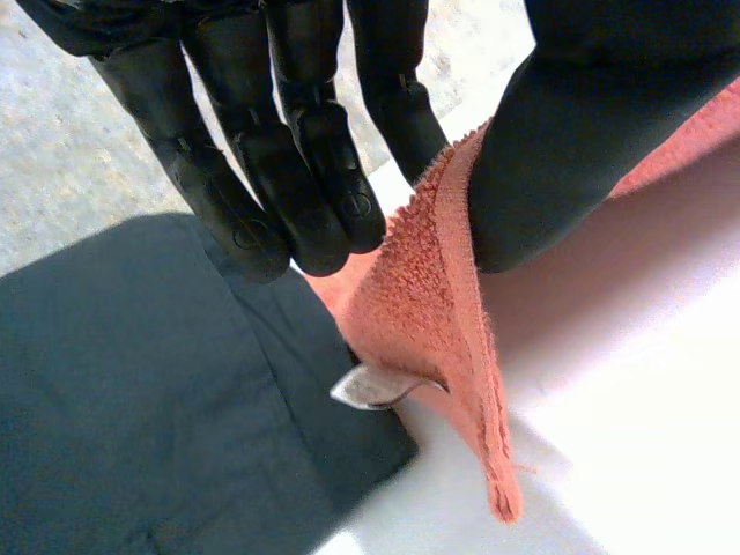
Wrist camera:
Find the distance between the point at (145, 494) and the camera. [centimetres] 20.7cm
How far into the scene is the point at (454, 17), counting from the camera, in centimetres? 70.4cm
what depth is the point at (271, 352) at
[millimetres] 254mm
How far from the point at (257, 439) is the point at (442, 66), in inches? 26.3in
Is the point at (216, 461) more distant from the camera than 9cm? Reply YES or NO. YES
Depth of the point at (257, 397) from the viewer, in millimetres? 237mm
